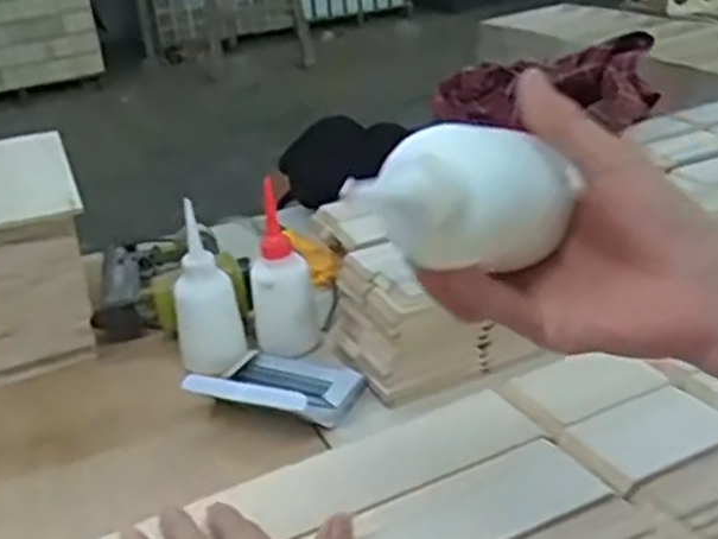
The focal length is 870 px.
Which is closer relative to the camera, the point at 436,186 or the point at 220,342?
the point at 436,186

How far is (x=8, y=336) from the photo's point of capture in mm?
815

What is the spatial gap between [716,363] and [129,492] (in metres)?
0.471

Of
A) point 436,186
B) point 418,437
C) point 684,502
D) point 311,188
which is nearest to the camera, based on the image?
point 436,186

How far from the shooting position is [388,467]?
492mm

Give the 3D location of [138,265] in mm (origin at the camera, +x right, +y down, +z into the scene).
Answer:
(-255, -5, 992)

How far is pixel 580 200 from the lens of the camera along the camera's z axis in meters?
0.378

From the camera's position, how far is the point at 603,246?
0.370m

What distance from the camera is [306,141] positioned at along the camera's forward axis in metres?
1.084

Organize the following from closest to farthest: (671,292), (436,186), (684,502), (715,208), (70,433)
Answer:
(436,186), (671,292), (684,502), (70,433), (715,208)

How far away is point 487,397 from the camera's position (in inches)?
21.72

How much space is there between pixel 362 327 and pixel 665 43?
50.29 inches

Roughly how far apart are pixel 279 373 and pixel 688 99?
115.5 cm

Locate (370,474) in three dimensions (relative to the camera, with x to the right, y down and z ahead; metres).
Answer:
(0.007, 0.114, 0.487)

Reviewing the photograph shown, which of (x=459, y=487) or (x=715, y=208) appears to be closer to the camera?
(x=459, y=487)

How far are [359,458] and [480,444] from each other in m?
0.073

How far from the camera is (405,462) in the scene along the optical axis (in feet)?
1.626

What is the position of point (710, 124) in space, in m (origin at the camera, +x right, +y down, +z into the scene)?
(0.413, -0.171, 1.047)

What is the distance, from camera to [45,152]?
0.910 meters

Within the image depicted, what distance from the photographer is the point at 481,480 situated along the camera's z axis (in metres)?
0.487

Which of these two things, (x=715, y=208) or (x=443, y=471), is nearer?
(x=443, y=471)

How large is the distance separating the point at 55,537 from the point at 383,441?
0.929 feet

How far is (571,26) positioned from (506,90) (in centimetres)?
103.7
